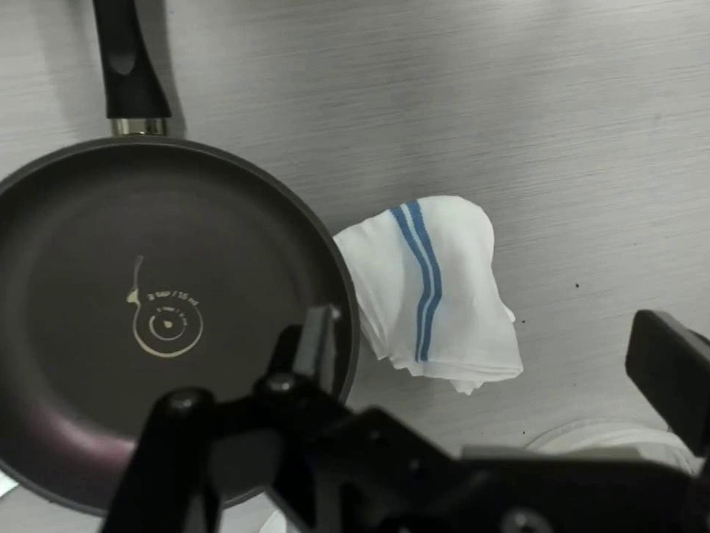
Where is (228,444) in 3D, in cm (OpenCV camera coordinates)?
(-2.5, 3.6, 10.9)

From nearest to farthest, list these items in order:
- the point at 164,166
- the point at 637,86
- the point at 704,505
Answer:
the point at 704,505 → the point at 164,166 → the point at 637,86

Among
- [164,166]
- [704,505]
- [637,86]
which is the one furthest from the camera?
[637,86]

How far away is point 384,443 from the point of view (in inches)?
3.56

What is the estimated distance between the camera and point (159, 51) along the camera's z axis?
433mm

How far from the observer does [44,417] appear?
0.478 metres

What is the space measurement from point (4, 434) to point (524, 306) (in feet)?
1.516

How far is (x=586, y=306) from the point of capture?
519 mm

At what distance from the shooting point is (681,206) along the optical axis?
1.654 feet

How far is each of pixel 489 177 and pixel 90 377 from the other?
39.0cm

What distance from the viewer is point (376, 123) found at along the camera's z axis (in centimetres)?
46.1

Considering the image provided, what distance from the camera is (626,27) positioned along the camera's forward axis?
460mm

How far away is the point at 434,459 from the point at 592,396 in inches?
20.64

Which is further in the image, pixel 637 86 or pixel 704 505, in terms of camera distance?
pixel 637 86

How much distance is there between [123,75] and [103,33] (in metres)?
0.029

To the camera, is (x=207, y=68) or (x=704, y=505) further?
(x=207, y=68)

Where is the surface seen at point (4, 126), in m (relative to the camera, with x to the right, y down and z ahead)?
(-0.273, -0.109, 0.437)

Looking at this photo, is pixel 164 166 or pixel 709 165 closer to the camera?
pixel 164 166

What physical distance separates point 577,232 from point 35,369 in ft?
1.622

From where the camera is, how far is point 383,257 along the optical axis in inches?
18.83

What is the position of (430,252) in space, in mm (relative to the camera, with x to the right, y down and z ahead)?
(68, -13, 480)

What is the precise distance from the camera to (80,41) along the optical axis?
1.396 ft

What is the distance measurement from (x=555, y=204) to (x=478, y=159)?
3.33 inches
